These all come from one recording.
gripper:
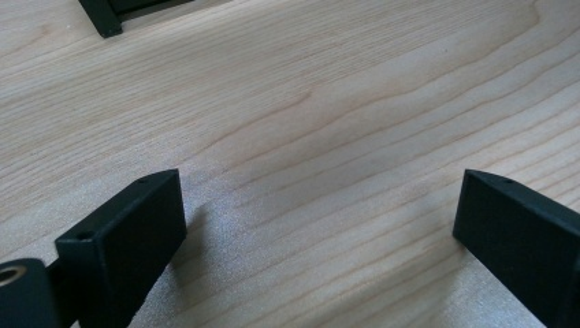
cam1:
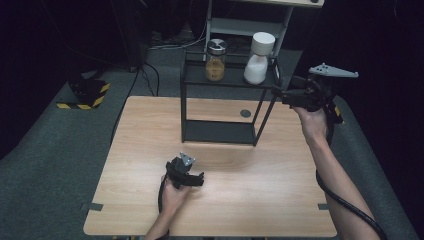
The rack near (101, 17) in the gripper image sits 7.0 in from the camera.
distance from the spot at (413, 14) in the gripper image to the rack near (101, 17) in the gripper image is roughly 8.0 in
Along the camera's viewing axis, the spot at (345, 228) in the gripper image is 5.3 in out.
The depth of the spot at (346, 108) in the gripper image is 6.6 in.
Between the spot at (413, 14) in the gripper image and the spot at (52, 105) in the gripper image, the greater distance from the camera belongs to the spot at (413, 14) in the gripper image.
